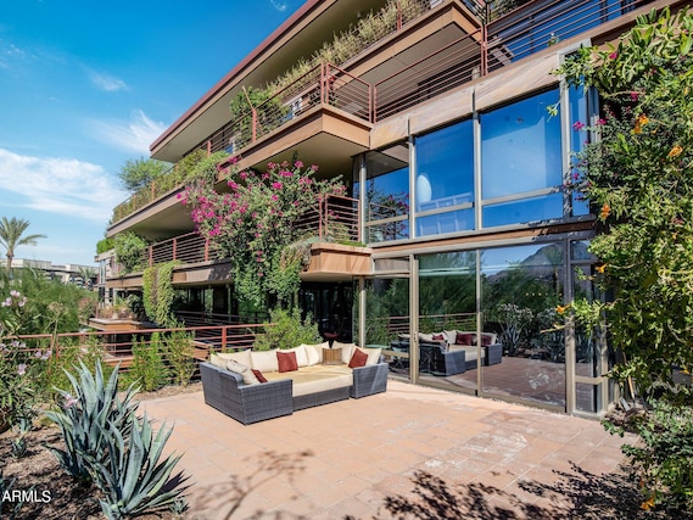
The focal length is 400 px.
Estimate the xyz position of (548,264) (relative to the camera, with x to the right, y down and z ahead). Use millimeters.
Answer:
(3584, 85, 7084)

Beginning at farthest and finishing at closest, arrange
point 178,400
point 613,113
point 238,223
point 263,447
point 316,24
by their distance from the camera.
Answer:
point 316,24 → point 238,223 → point 178,400 → point 613,113 → point 263,447

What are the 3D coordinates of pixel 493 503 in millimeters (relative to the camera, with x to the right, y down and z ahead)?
(1426, 2352, 3873)

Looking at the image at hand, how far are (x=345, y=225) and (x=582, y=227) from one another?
542cm

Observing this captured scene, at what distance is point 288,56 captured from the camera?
14584 millimetres

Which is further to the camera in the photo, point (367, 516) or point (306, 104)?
point (306, 104)

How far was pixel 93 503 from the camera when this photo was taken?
3.64 metres

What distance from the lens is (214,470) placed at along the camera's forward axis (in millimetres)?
4676

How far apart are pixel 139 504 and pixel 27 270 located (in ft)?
33.3

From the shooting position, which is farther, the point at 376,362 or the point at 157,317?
the point at 157,317

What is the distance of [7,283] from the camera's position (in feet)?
31.0

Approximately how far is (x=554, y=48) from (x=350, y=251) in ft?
18.9

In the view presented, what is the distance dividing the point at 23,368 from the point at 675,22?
24.2 feet

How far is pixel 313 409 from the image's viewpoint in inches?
279

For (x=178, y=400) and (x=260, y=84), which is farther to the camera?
(x=260, y=84)

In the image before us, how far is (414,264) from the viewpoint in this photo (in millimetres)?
9255

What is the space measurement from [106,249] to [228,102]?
20219 millimetres

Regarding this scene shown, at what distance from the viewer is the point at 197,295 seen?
20.4 metres

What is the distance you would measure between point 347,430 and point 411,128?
679 centimetres

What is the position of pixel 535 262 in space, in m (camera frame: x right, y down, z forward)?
(3.44, 0.04, 7.28)

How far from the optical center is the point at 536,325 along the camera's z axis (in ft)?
24.0

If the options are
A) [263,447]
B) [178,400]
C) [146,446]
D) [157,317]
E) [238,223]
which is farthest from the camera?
[157,317]

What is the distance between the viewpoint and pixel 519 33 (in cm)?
789
